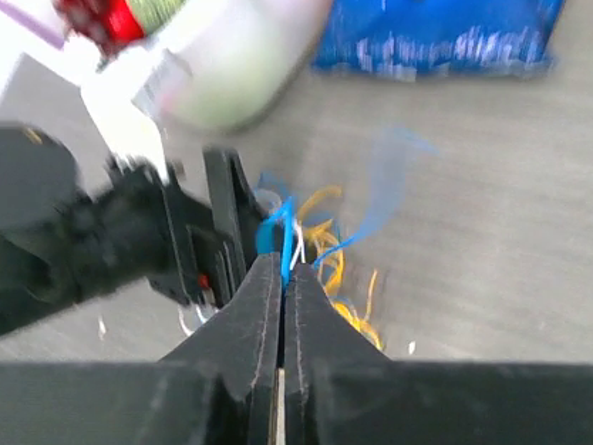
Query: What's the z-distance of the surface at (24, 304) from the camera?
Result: roughly 27.8 centimetres
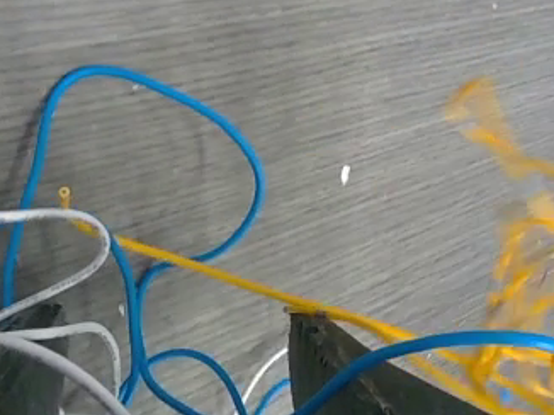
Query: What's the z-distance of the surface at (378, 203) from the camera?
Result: roughly 21.8 centimetres
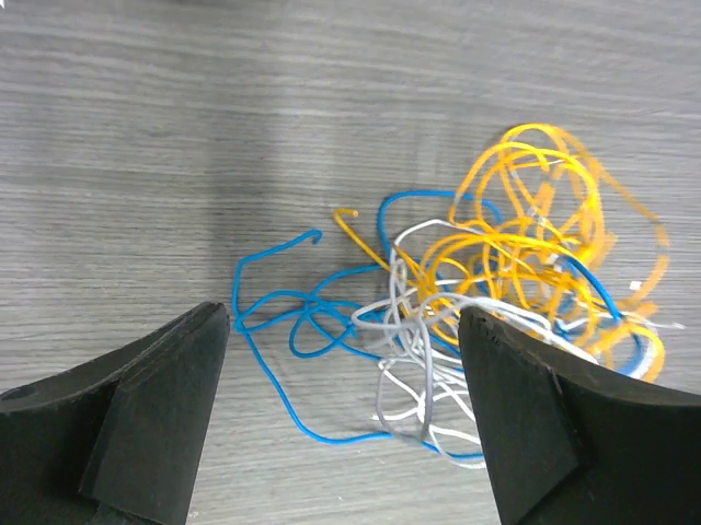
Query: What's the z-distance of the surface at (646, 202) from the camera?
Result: roughly 22.6 centimetres
